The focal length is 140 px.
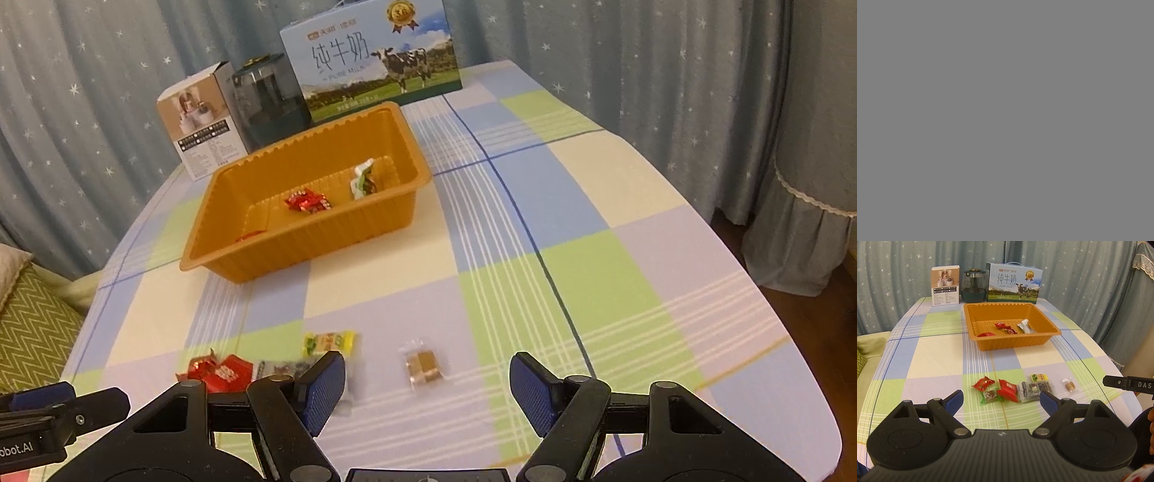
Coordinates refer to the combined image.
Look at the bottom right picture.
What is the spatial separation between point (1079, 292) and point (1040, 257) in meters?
0.519

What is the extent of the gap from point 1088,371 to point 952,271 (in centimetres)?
66.0

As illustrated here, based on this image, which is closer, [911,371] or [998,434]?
[998,434]

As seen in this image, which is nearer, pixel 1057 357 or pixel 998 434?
pixel 998 434

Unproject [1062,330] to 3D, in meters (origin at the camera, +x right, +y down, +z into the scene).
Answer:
(0.254, -0.119, 0.536)

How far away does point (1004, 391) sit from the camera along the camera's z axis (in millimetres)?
254

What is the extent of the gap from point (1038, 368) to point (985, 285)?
483 millimetres

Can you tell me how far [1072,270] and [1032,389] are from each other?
0.975 meters

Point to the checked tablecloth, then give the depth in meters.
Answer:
(931, 352), 0.356 meters

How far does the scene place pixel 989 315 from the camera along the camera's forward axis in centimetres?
48.7

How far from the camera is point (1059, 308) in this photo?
984 mm

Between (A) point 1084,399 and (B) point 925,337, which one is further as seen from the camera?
(B) point 925,337

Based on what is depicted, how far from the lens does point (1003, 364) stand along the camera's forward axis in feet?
1.171

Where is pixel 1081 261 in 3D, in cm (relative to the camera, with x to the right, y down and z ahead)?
(63.0, -76.7, 75.2)

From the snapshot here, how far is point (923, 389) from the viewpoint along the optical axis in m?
0.268

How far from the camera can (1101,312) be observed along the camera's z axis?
994 millimetres

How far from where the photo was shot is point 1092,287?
35.76 inches

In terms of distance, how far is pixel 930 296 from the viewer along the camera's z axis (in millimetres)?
739
